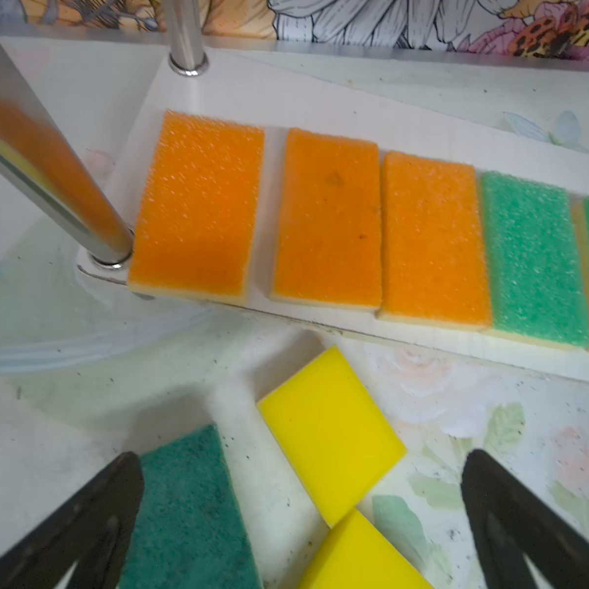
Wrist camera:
### In the camera's image, would moving the yellow foam sponge at (x=340, y=444) straight to the right head it toward the dark green sponge at (x=190, y=547)?
1: yes 2: no
2

### To pan the camera from the yellow foam sponge at (x=340, y=444) toward the dark green sponge at (x=190, y=547), which way should it turn, right or left?
1: left 2: right
1

### Which direction in the picture, right or left, would the orange sponge at (x=200, y=195) travel if it were pushed directly away from the gripper?
1: right 2: left
2

### Viewed upside down, would the orange sponge at (x=200, y=195) look lower in the photo than the dark green sponge at (x=190, y=547)?
1: no 2: yes
2

### Suppose the image is a map with north at the bottom. Is the dark green sponge at (x=190, y=547) north of the orange sponge at (x=200, y=195)?
1: no 2: yes
2

